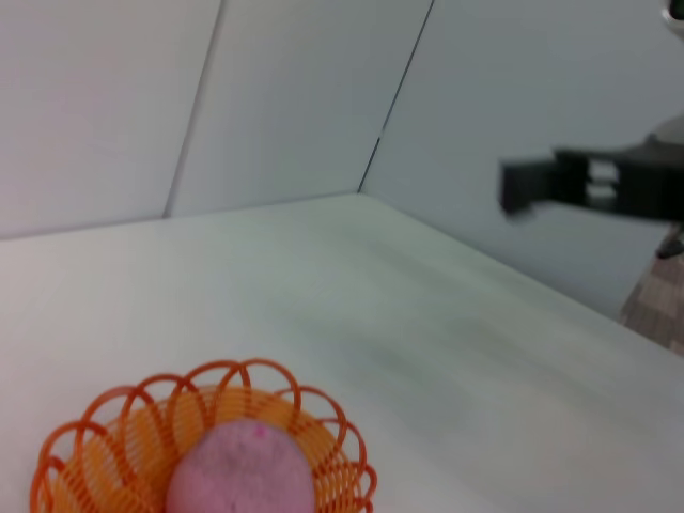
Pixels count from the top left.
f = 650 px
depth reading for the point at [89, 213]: 51.9 cm
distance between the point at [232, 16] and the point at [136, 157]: 14.0 cm
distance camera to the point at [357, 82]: 76.9 cm
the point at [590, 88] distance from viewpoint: 78.3 cm
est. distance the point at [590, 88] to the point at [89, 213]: 58.9 cm
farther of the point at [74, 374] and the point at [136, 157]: the point at [136, 157]
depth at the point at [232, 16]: 53.9 cm
